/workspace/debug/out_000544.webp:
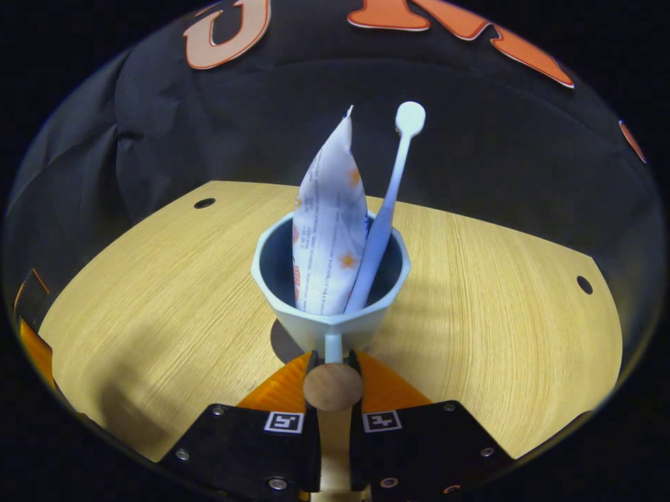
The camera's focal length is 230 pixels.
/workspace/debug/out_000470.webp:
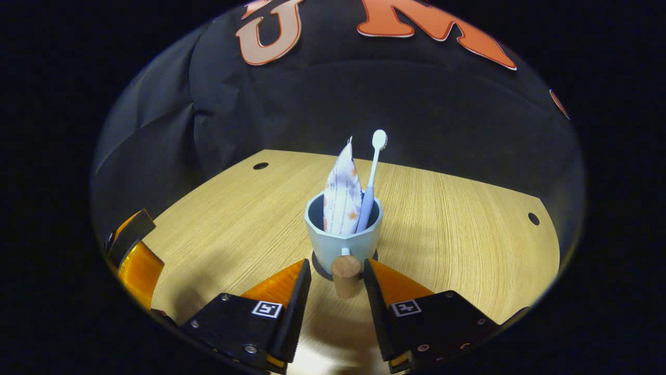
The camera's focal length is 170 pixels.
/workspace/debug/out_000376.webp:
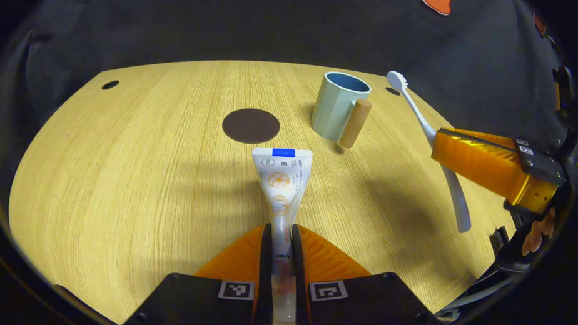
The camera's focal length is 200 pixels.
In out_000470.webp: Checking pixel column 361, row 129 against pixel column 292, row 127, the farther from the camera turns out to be pixel column 292, row 127.
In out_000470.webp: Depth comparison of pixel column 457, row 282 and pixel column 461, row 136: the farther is pixel column 461, row 136.
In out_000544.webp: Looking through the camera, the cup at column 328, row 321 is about one hundred two millimetres away.
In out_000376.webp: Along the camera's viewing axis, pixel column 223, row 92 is three hundred ninety-three millimetres out.
